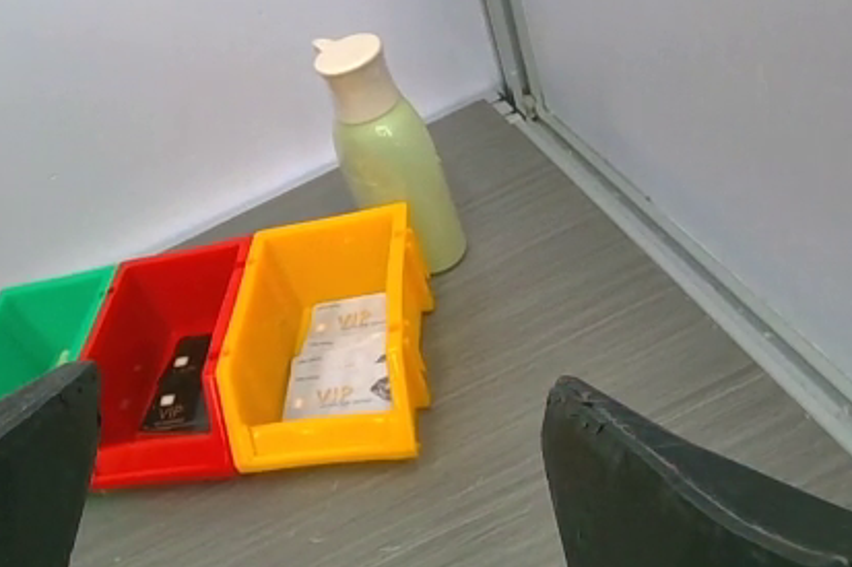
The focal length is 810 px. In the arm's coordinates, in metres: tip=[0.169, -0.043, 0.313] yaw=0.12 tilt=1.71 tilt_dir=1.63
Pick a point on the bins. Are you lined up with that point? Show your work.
Bins: pixel (329, 440)
Where the gripper would land if lowered vertically: below the image
Offset right in the image ≈ -0.102 m
Offset up in the image ≈ 0.210 m
Image right, in the arm's axes = (cos(yaw), sin(yaw)) = (cos(0.12), sin(0.12)) = (0.993, 0.120)
Image up, in the arm's axes = (-sin(yaw), cos(yaw)) = (-0.120, 0.993)
Move = offset right * image right + offset up * image up = -0.102 * (0.993, 0.120) + 0.210 * (-0.120, 0.993) = (-0.126, 0.196) m
Target = tip + move = (0.169, -0.043) + (-0.126, 0.196) = (0.043, 0.153) m
Length of the move = sqrt((-0.126)^2 + 0.196^2) = 0.233 m
Lined up (within 0.02 m)? 0.233 >= 0.02, so no
